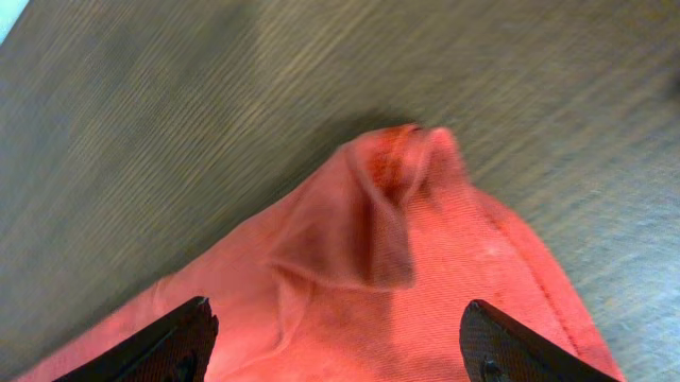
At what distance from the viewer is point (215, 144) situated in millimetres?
157

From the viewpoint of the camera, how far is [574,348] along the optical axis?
0.383 feet

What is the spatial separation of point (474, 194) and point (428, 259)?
29 mm

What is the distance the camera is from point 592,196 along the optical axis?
11.4 cm

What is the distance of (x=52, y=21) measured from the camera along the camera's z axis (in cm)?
18.4

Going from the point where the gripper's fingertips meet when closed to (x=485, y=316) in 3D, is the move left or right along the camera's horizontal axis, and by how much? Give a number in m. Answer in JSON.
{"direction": "right", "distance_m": 0.036}

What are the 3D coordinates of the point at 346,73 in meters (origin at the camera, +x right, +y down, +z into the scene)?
(0.004, -0.046, 0.137)

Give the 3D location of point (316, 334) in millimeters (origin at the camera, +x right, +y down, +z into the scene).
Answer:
(-9, 61, 145)

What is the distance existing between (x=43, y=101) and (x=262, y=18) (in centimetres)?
14.0

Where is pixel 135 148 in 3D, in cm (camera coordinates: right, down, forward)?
(-10.1, -2.1, 17.1)

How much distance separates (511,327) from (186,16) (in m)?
0.176

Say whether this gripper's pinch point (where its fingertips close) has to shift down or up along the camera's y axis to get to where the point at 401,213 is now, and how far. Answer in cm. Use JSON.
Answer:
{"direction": "up", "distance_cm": 2.7}

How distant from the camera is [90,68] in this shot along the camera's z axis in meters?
0.178

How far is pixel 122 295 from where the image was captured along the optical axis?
0.584 ft

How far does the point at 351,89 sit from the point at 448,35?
0.041m

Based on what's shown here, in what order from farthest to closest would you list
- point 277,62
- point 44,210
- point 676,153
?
point 44,210
point 277,62
point 676,153

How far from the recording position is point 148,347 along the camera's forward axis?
0.211 feet

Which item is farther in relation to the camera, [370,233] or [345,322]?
[345,322]

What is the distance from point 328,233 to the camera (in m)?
0.108

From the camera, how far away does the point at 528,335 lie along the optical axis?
0.070m

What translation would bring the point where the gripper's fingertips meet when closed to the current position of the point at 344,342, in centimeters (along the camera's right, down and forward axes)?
(0.3, 2.8, 4.7)

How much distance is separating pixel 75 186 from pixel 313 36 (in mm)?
151

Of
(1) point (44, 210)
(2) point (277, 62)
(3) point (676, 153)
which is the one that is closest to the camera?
(3) point (676, 153)

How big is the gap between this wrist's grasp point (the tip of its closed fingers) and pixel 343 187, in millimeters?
39

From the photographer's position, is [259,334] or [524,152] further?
[259,334]

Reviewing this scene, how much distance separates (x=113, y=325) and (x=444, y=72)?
0.196 meters

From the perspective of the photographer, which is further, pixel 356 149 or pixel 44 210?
pixel 44 210
